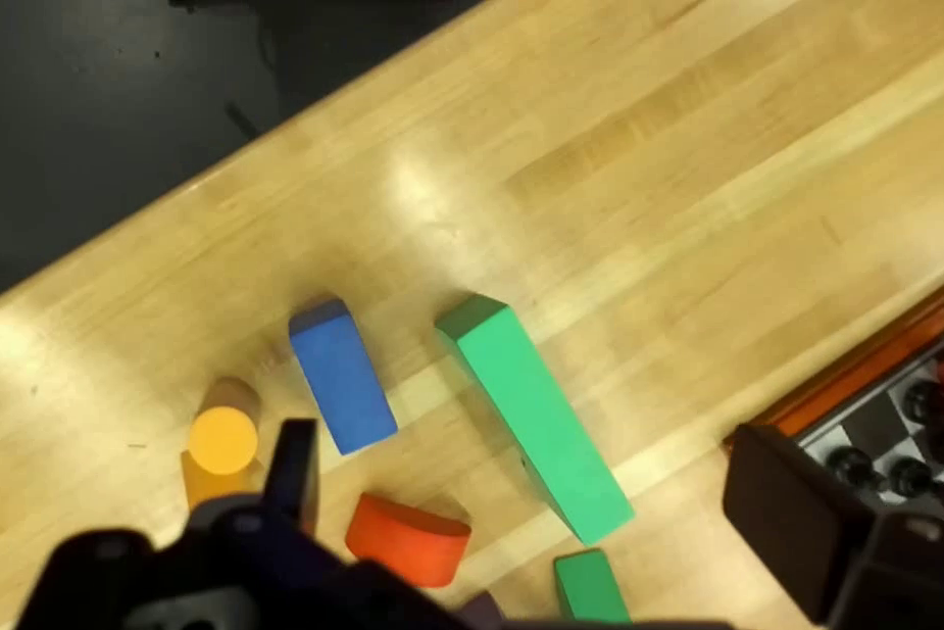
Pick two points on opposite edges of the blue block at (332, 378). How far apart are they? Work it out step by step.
Real size ≈ 3.5 cm
Edges: (311, 388), (370, 363)
Size in the image = √((370 − 311)² + (388 − 363)²) = 64 px
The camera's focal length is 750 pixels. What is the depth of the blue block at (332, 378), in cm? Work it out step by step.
Distance = focal length × real size / size in the image = 750 × 3.5 / 64 = 41.0 cm
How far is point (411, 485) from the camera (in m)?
0.51
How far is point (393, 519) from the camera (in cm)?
47.8
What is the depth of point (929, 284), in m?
0.53
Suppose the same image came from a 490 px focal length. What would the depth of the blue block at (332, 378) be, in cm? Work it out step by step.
Distance = focal length × real size / size in the image = 490 × 3.5 / 64 = 26.8 cm
